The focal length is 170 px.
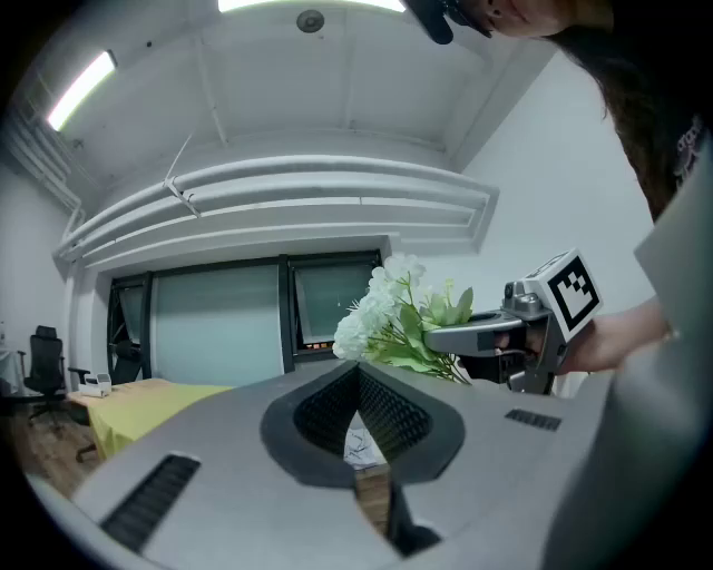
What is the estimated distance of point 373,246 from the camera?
5.027 feet

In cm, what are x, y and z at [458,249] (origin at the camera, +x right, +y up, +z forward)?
(102.7, 32.1, 151.4)

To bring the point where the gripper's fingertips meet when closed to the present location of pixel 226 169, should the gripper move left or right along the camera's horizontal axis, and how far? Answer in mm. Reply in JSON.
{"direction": "left", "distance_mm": 754}

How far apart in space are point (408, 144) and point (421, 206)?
112.7 centimetres

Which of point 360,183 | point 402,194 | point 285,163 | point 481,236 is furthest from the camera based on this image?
point 481,236

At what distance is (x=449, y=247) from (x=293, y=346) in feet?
5.50

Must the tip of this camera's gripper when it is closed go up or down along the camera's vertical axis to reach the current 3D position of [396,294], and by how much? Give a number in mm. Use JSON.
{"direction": "up", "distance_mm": 39}

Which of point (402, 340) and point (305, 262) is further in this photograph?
point (305, 262)

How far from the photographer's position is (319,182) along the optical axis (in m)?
1.01

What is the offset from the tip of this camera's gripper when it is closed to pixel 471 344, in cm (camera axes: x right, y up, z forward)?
(10.4, -0.7, 2.8)

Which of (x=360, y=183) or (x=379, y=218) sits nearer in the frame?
(x=360, y=183)

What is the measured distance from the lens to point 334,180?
1033mm

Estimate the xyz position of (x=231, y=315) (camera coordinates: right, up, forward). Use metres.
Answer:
(-1.133, -0.308, 1.312)

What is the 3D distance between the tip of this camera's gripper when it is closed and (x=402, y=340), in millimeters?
83

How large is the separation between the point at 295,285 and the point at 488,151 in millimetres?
2295

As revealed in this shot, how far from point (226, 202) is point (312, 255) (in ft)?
2.68

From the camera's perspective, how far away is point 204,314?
126.0 cm

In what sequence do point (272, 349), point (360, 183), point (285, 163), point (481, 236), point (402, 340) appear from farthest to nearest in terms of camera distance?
point (481, 236) → point (272, 349) → point (360, 183) → point (285, 163) → point (402, 340)

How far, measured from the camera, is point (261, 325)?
1.34m

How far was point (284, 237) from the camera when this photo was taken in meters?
1.21

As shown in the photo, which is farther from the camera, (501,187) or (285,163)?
(501,187)

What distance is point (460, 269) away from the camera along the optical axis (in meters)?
1.45

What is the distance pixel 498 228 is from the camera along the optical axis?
1.23 meters

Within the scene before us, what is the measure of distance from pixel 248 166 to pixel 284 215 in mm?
503

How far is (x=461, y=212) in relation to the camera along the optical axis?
1466 mm

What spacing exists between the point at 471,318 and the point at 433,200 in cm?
142.0

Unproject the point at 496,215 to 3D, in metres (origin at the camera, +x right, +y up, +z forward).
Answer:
(1.302, 0.618, 1.229)
